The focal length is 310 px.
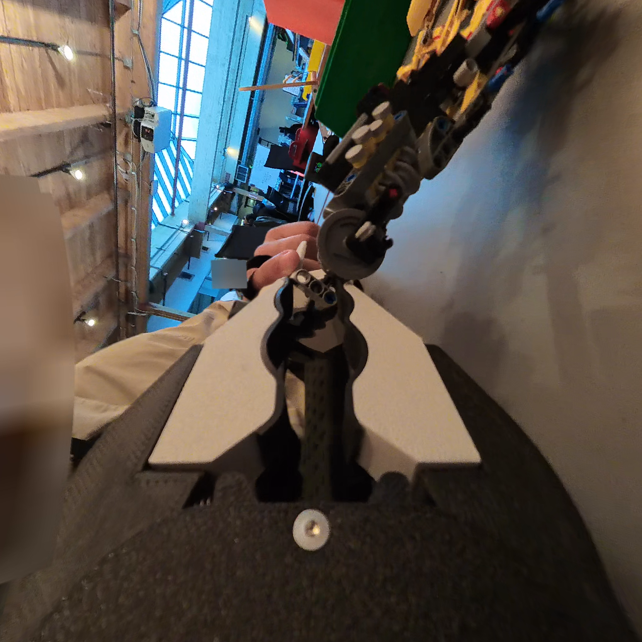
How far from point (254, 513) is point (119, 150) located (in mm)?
5758

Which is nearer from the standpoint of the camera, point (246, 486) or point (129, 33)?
point (246, 486)

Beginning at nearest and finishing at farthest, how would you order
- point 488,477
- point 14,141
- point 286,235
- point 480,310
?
1. point 488,477
2. point 480,310
3. point 286,235
4. point 14,141

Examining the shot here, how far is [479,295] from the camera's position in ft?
0.59

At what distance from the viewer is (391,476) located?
0.06 meters

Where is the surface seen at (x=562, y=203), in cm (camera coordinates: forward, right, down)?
(14.4, 11.1, -5.4)

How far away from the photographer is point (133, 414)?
0.07 m

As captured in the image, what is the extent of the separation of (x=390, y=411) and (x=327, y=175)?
109mm

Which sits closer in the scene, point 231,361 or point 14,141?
point 231,361

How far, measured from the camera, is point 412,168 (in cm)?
13.2

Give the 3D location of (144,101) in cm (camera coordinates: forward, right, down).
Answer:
(408.0, -237.5, -295.3)

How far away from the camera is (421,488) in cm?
6.3

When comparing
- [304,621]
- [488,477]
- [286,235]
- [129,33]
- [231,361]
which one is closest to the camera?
[304,621]

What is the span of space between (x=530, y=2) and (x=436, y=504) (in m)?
0.21

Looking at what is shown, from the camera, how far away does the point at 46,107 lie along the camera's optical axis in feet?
10.77

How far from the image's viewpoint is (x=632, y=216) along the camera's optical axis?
0.12 m

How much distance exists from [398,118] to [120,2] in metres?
5.64

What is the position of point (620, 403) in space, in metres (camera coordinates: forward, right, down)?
(0.104, 0.098, 0.027)

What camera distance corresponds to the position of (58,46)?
3.08m

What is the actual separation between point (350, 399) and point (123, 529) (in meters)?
0.05

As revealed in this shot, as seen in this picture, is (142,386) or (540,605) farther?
(142,386)

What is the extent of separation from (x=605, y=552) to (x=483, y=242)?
149 millimetres

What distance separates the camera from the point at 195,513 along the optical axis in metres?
0.05
